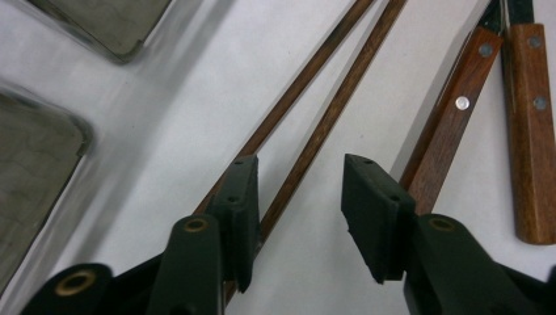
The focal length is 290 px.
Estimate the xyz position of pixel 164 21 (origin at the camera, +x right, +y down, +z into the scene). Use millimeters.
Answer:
(-52, -63, 131)

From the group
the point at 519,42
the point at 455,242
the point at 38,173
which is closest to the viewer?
the point at 455,242

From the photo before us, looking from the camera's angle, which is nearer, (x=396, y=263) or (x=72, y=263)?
(x=396, y=263)

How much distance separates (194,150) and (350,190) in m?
0.072

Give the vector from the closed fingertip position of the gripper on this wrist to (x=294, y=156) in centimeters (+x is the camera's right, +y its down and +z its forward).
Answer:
(-0.2, -0.8, 1.6)

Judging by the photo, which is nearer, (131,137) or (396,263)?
(396,263)

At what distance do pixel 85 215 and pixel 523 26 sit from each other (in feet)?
0.690

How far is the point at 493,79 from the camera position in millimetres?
135

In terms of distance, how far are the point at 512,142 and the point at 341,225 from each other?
8.8cm

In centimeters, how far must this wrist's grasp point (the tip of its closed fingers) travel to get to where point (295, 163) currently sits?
1.6

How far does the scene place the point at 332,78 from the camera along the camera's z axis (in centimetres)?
13.2

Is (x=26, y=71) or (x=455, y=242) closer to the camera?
(x=455, y=242)

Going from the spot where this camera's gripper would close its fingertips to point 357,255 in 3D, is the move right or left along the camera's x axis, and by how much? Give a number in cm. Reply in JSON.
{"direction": "right", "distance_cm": 2.6}

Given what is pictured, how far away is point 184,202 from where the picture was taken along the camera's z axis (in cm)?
12.6

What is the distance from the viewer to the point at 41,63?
12.7 cm

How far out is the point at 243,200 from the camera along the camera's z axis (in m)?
0.075

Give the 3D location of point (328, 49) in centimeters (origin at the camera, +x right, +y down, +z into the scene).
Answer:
(2.4, -5.1, 13.3)

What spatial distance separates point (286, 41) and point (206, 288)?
11.4 cm

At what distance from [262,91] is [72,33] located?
0.075 metres

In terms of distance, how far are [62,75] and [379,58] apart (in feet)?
0.478

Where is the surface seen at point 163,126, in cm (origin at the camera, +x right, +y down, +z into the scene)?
(-5.2, -1.4, 12.8)

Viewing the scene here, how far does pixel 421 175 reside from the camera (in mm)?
121

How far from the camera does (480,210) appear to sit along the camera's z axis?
131 millimetres

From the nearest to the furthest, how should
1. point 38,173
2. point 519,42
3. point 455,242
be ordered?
point 455,242, point 38,173, point 519,42

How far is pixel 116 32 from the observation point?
109mm

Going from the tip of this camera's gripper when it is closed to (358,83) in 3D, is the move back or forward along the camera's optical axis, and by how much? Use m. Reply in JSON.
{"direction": "forward", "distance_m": 0.019}

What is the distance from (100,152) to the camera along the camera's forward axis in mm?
126
